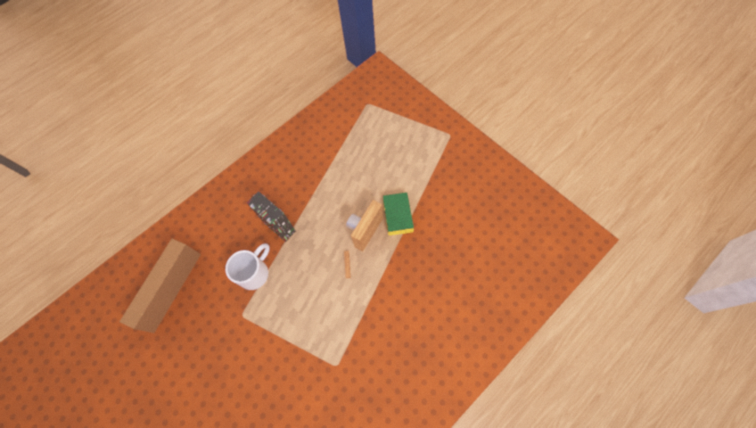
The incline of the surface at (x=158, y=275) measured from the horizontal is 0 degrees.
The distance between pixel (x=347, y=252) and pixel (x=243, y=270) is 27.0 centimetres.
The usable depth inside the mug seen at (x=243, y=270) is 7.4 centimetres.
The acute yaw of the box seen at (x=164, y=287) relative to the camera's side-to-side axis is 67 degrees.
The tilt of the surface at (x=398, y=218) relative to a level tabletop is 0 degrees.
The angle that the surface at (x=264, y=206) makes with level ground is 0 degrees.
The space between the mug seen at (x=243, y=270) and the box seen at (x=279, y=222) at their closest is 3.6 centimetres.
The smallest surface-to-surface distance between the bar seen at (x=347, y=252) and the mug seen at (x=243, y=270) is 19.0 centimetres.
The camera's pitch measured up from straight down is 22 degrees.
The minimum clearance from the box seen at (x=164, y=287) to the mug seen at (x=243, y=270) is 11.6 centimetres.
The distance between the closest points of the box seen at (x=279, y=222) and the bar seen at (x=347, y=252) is 14.3 centimetres.
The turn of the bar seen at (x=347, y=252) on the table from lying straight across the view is 85 degrees.
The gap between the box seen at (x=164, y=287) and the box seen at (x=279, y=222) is 17.9 centimetres.
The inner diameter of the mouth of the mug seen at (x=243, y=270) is 7.2 centimetres.
